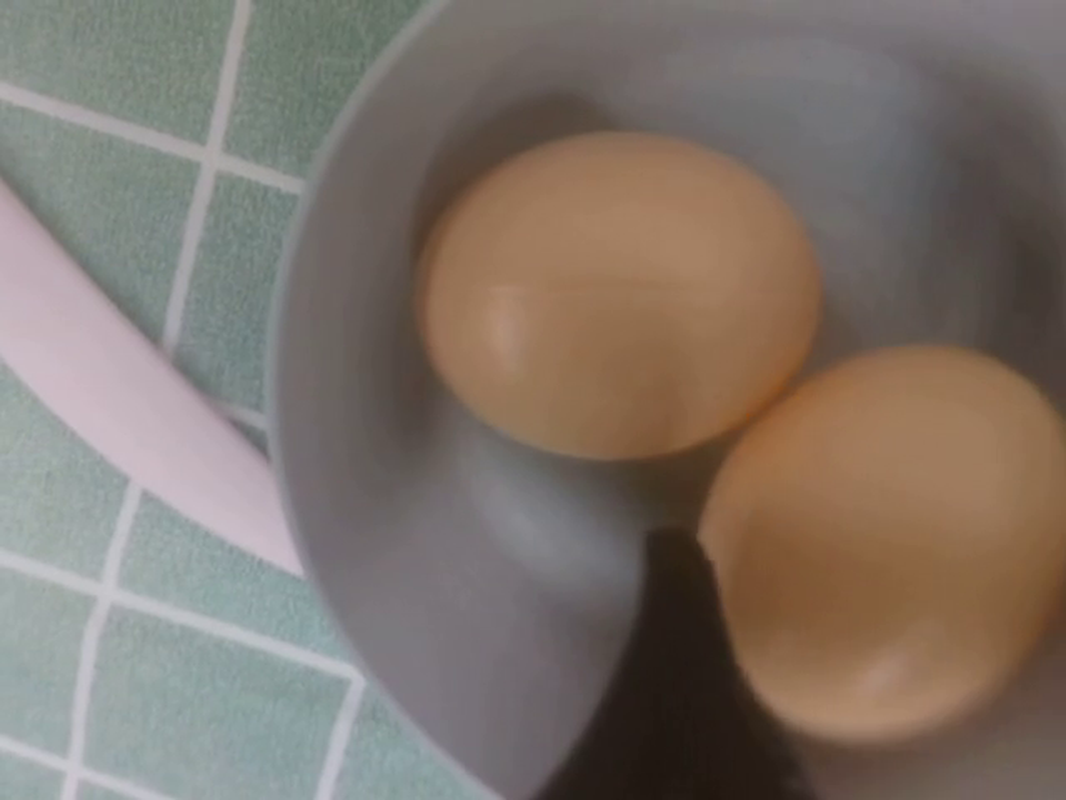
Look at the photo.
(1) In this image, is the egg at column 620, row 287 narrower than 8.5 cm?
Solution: yes
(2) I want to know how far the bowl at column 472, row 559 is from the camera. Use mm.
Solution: 155 mm from the camera.
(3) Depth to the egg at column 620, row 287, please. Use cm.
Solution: 12 cm, roughly.
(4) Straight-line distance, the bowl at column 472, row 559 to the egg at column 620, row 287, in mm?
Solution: Looks like 53 mm.
